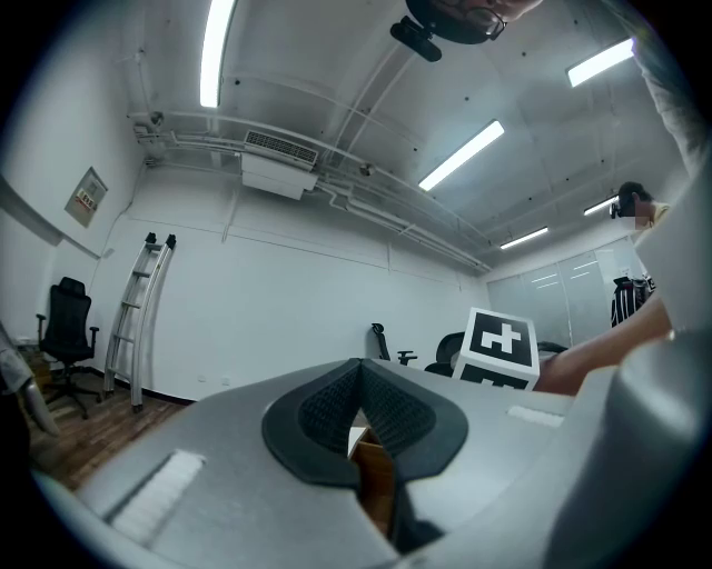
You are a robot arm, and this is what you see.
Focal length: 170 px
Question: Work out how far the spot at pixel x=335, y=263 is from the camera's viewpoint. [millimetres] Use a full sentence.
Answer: The z-distance from the camera to the spot at pixel x=335, y=263 is 5722 mm.

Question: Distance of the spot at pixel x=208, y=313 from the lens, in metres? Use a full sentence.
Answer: From where the picture was taken, the spot at pixel x=208, y=313 is about 3.485 m away.

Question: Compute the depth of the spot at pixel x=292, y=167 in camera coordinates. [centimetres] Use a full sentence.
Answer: The distance from the camera to the spot at pixel x=292, y=167 is 395.9 cm.

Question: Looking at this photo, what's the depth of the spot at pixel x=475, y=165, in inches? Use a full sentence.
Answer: The range from the camera to the spot at pixel x=475, y=165 is 199.4 in.

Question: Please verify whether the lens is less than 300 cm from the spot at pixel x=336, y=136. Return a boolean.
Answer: False

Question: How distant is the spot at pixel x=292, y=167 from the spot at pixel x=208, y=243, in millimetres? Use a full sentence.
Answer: The distance separating the spot at pixel x=208, y=243 and the spot at pixel x=292, y=167 is roughly 3276 mm.

